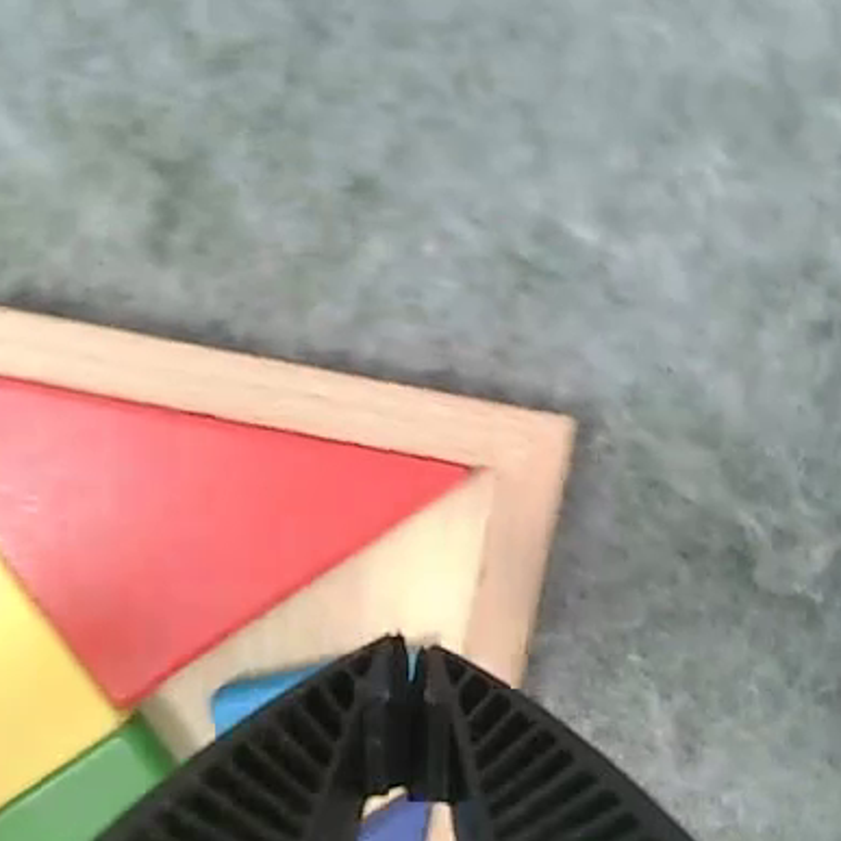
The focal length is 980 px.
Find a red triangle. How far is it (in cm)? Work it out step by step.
Pixel: (151, 524)
Endpoints: (108, 696), (164, 408)
Apparent span = sqrt((164 - 108)^2 + (696 - 408)^2) = 293 px
Physical span: about 4.7 cm
Depth = focal length * physical span / apparent span = 980 * 4.7 / 293 = 15.7 cm
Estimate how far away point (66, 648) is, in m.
0.15
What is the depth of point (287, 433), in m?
0.15
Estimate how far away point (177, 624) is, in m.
0.15
